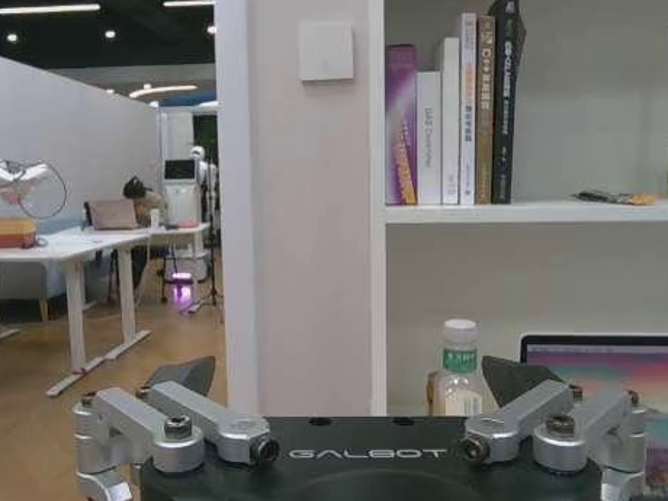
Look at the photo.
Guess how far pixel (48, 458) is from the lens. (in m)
It's 2.29 metres away.
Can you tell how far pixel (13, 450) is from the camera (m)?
2.34 metres or so.
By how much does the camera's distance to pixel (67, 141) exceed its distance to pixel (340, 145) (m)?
Looks like 4.32 metres.
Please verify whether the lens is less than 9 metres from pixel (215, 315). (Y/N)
Y
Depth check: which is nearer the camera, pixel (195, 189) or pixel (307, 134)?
Pixel (307, 134), it seems.
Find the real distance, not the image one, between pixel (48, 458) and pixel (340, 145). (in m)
Just about 2.05 metres.
